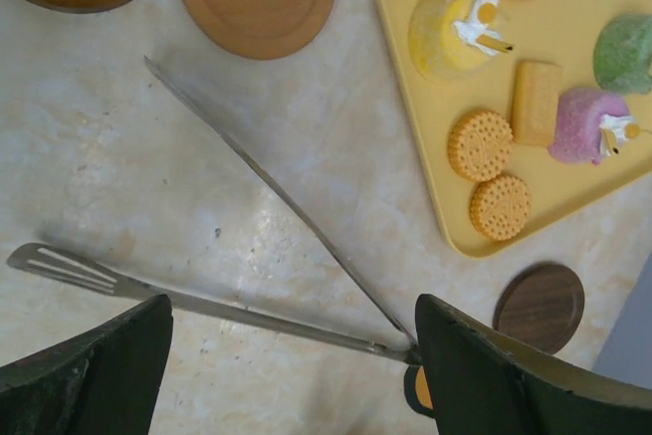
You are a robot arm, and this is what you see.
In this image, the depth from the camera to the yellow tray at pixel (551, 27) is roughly 12 inches.
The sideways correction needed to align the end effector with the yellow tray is 7 inches to the right.
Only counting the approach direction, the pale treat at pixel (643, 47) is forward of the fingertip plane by 8 inches.
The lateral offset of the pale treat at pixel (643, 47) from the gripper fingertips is 9 inches to the right.
